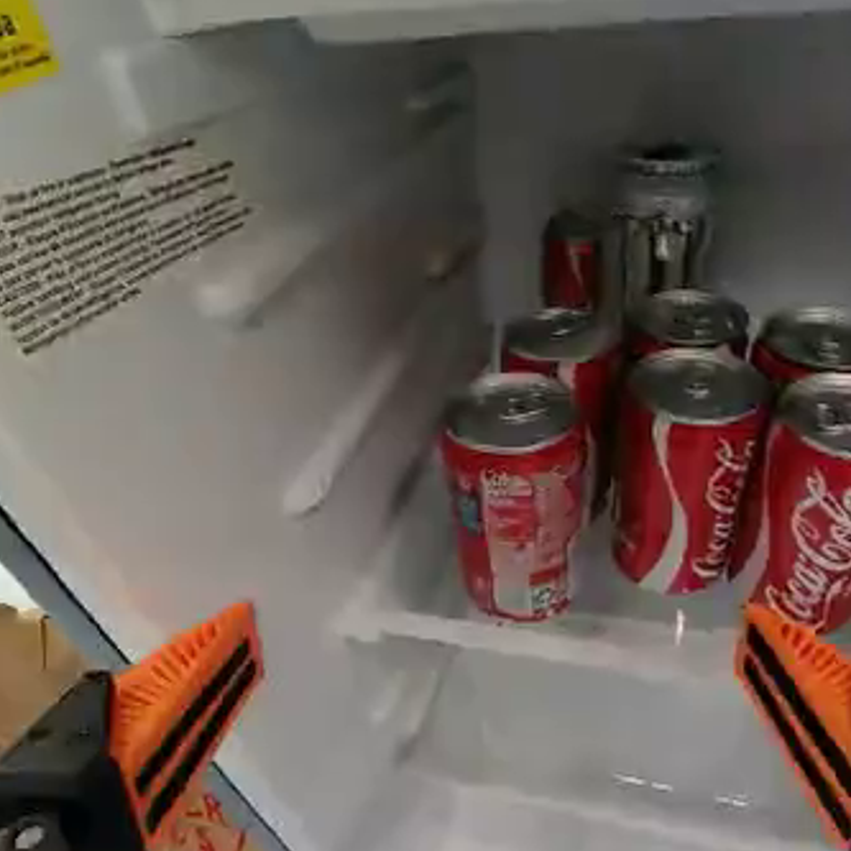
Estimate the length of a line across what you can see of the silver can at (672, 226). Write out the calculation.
Physical span ~ 5.0 cm
Opposite edges: (613, 224), (710, 228)
Span in the image = sqrt((710 - 613)**2 + (228 - 224)**2) = 97 px
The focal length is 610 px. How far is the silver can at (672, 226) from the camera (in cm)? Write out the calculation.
Distance from the camera = focal length * physical span / span in the image = 610 * 5.0 / 97 = 31.4 cm
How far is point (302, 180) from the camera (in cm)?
21.9
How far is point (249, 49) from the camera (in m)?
0.183
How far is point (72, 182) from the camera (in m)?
0.138
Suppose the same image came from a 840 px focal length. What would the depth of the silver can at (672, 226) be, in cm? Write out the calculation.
Distance from the camera = focal length * physical span / span in the image = 840 * 5.0 / 97 = 43.3 cm
